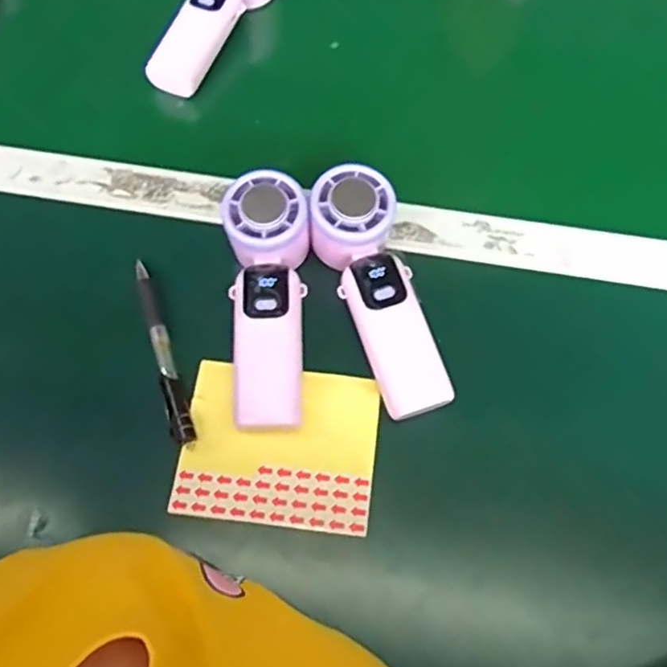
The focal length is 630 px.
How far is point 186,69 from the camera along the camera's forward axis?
51.1cm

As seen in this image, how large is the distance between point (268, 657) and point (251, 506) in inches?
4.89

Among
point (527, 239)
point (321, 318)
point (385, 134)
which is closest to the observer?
point (321, 318)

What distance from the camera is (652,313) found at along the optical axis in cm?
43.1

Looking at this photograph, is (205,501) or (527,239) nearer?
(205,501)

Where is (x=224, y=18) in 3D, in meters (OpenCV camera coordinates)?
(-0.090, -0.261, 0.521)

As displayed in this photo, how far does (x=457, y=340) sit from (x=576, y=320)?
88 millimetres

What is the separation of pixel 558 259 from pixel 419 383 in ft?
0.459

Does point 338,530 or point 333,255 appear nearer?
point 338,530

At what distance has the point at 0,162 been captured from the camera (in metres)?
0.487

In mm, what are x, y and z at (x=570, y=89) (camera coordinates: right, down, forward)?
(297, -305, 787)

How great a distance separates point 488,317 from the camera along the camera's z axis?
478mm

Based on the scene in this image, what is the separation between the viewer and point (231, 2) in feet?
1.712

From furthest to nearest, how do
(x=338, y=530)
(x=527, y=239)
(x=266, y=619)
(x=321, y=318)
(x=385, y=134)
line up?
(x=385, y=134)
(x=527, y=239)
(x=321, y=318)
(x=338, y=530)
(x=266, y=619)

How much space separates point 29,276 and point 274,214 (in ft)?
0.810

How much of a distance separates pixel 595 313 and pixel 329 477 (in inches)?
8.89

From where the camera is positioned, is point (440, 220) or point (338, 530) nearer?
point (338, 530)

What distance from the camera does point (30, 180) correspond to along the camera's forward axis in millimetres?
484

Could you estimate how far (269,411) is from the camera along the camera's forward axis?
0.383 metres

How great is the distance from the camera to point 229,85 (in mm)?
568

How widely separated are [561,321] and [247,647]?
31.8cm

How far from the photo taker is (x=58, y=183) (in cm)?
48.3

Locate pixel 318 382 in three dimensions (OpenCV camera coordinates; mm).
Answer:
(-10, 32, 409)
